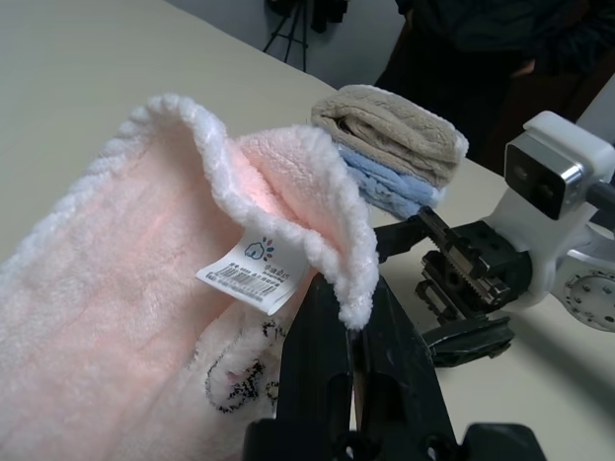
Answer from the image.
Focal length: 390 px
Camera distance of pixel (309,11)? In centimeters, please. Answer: 180.1 centimetres
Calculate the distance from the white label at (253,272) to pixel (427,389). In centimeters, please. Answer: 5.5 centimetres
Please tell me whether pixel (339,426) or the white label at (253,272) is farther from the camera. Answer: the white label at (253,272)
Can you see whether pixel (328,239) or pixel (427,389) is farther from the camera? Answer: pixel (328,239)
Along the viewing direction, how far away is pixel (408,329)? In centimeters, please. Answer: 8.6 centimetres
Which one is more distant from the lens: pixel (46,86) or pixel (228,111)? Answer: pixel (228,111)
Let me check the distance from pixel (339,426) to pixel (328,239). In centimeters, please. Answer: 4.9 centimetres
